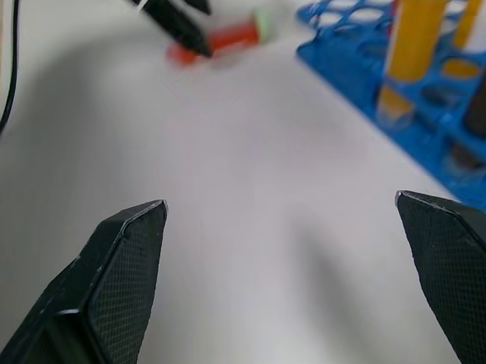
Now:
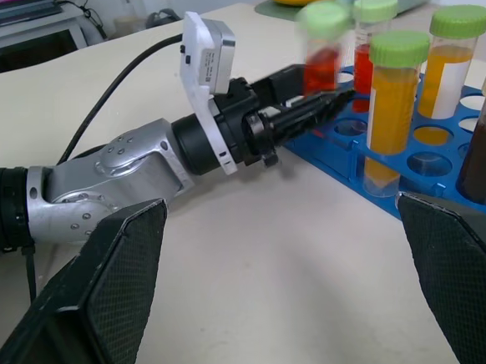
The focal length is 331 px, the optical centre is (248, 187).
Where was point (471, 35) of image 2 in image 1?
out of view
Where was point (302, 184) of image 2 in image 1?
[315, 104]
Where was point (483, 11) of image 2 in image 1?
out of view
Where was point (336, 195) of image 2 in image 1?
[346, 119]
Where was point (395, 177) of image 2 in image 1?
[410, 107]
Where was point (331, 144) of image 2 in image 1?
[350, 66]
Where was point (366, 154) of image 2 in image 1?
[383, 79]
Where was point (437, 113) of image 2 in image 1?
[468, 43]
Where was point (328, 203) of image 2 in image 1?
[337, 125]
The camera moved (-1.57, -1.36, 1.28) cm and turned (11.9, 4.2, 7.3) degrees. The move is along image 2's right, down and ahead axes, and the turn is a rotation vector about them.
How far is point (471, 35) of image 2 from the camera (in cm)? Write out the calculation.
Same point in image 1: out of view, so can't triangulate
Depth ≈ 21.6 cm
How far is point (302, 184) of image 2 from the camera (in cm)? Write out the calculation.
Same point in image 1: (315, 104)
Lens distortion: small
With the camera's turn undone = (315, 104) rotated by (-11.9, -4.2, -7.3) degrees = (282, 169)
Disparity in x = 282 - 302 = -20 px
Pixels from centre = 282 - 248 = 34 px
Depth = (focal length * move right - pixels from centre * move ahead) / disparity = (331 * (-1.57) - 34 * 1.28) / (-20) = (-519.67 - 43.52) / (-20) = -563.19 / (-20) = 28.2 cm
